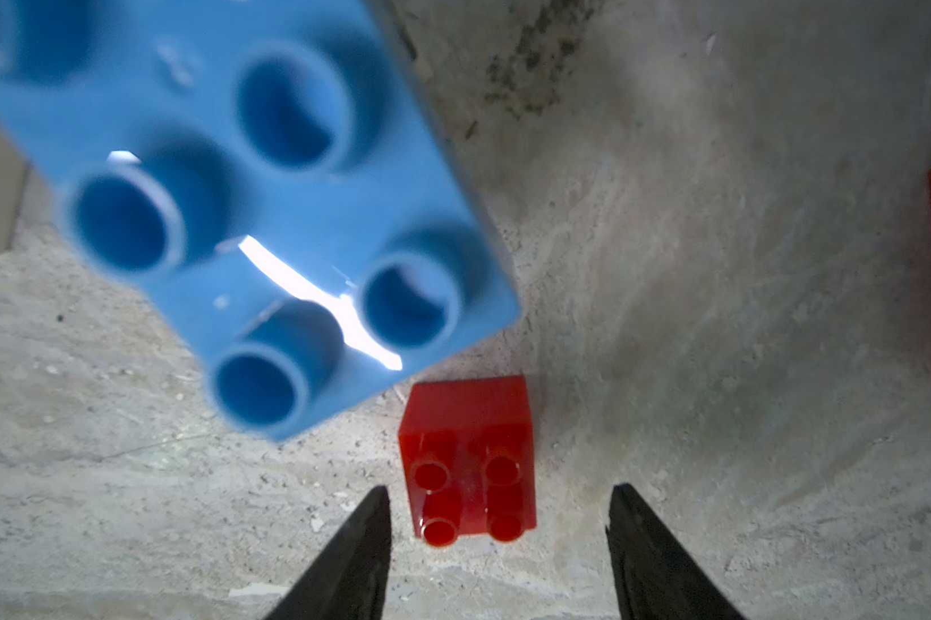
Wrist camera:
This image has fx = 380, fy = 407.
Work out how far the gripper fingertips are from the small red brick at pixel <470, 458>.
Roughly 0.017 m.
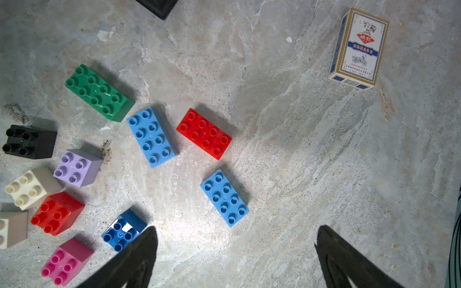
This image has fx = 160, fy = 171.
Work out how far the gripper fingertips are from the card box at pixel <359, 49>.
Roughly 0.266 m.
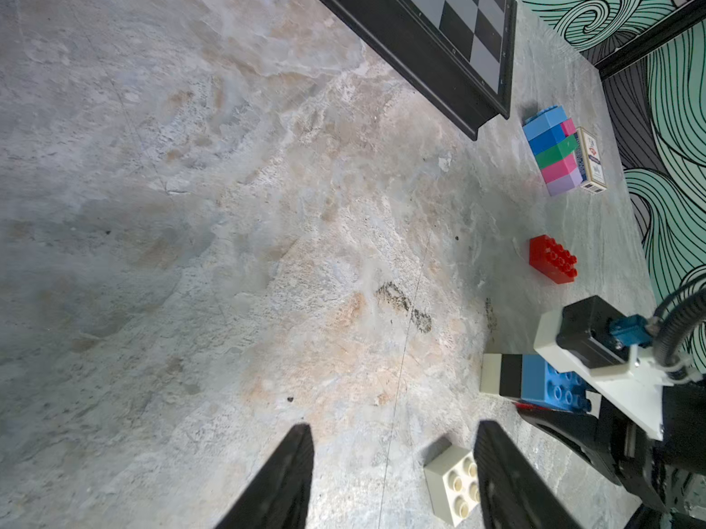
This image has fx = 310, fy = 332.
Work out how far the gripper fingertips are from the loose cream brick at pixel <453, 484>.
Roughly 0.140 m.
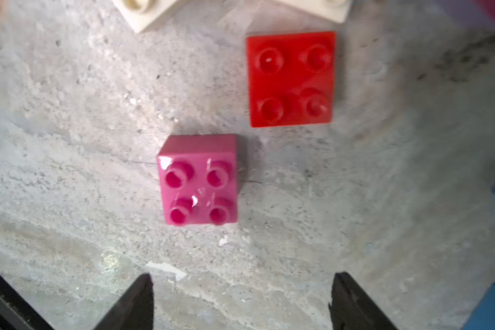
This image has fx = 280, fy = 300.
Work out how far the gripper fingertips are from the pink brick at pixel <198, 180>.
Roughly 0.040 m.
